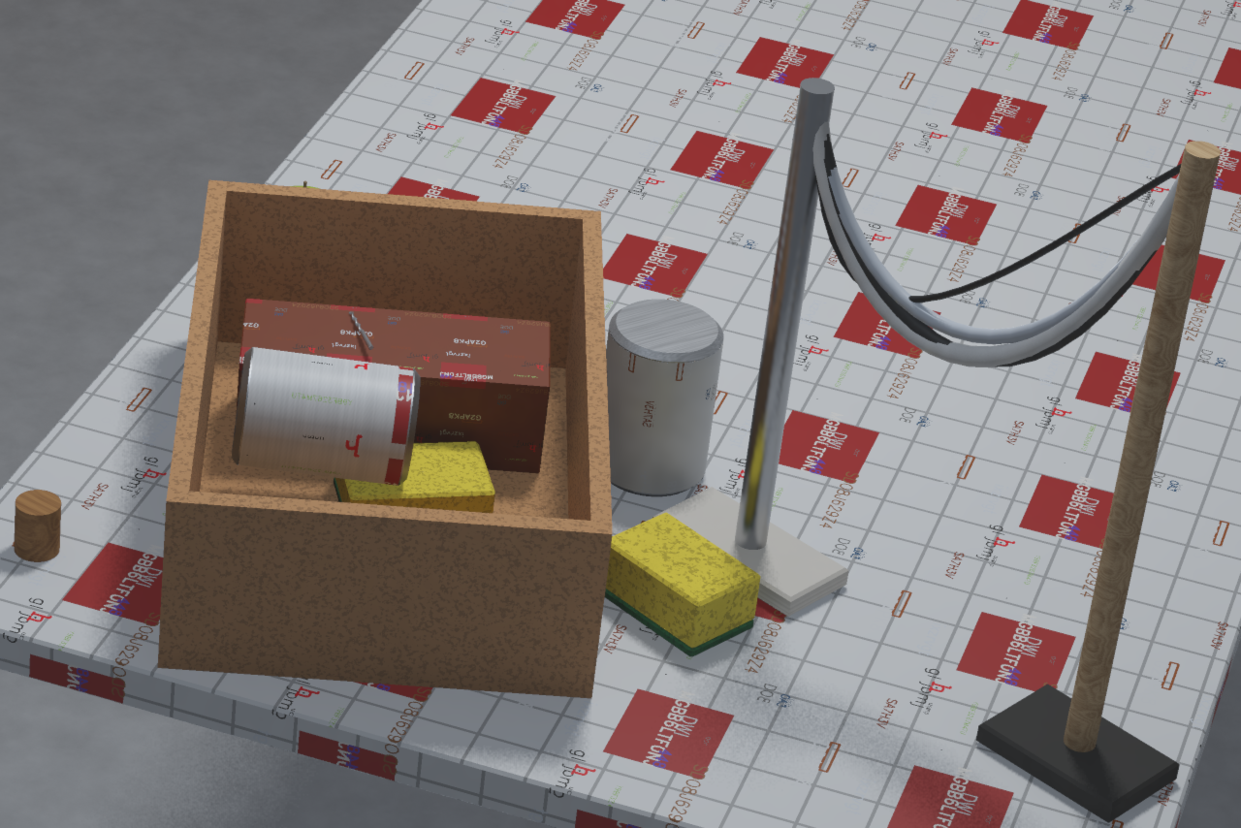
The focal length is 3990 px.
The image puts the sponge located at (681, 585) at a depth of 8.0ft.
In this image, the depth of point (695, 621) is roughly 8.0ft.
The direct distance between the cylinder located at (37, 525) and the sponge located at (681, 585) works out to 1.3ft.
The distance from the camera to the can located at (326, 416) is 8.1ft.
